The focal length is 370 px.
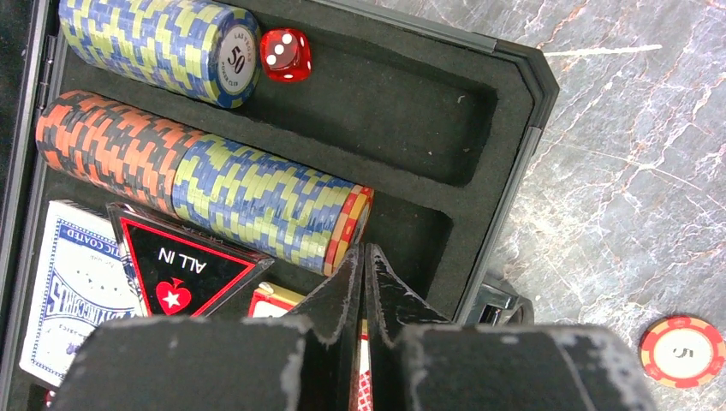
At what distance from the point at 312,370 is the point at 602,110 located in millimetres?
201

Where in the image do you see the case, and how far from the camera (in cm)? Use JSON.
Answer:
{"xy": [402, 112], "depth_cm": 16.5}

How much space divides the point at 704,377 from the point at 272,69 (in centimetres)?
26.6

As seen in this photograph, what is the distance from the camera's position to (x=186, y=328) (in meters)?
0.034

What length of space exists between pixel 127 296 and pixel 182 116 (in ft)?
0.280

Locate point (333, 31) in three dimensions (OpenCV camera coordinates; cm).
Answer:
(-1.4, -6.9, 14.5)

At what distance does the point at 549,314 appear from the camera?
20.2 cm

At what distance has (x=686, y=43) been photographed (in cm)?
17.6

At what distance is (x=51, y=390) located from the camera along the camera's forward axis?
191 millimetres

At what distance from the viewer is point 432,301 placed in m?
0.150

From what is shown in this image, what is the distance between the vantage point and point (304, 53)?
160mm

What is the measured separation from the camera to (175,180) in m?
0.142

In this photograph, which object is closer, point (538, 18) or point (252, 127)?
point (252, 127)

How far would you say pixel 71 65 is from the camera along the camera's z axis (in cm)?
16.3

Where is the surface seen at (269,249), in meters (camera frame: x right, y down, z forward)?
(-0.039, 0.017, 0.146)

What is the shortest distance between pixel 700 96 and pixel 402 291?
18.9cm

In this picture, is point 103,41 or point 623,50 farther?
point 623,50

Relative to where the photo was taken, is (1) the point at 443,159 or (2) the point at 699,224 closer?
(1) the point at 443,159
